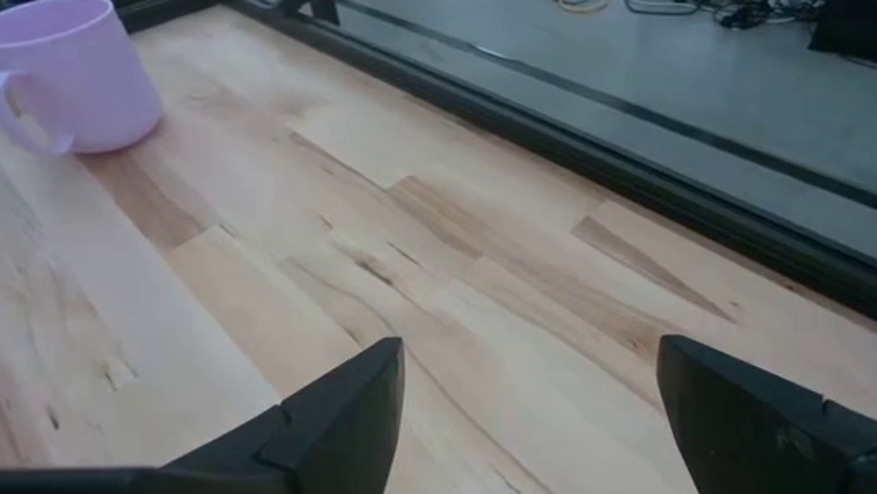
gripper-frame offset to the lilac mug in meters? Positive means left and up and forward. [0.287, 0.070, 0.270]
